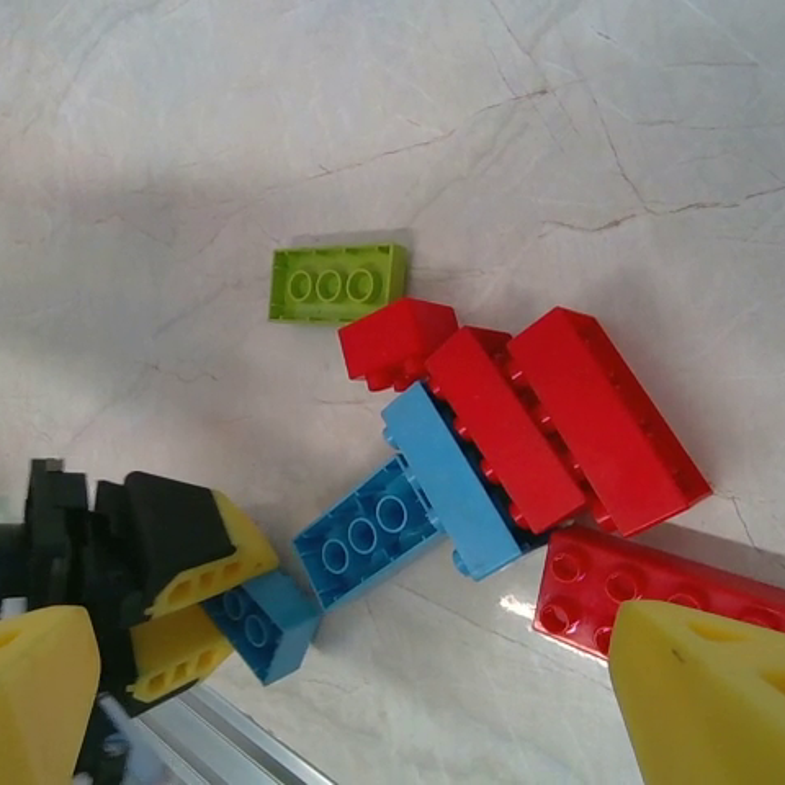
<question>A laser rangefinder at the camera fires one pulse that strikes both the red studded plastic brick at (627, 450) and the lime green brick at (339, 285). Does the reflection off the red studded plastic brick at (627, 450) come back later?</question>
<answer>No</answer>
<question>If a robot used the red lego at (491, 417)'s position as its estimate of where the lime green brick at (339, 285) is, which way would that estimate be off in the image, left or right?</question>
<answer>Right</answer>
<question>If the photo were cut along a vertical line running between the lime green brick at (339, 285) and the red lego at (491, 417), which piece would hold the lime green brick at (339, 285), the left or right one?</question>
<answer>Left</answer>
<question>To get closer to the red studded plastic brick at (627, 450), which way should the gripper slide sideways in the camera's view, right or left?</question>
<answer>Right</answer>
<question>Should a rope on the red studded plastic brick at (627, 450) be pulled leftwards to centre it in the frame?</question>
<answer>Yes</answer>
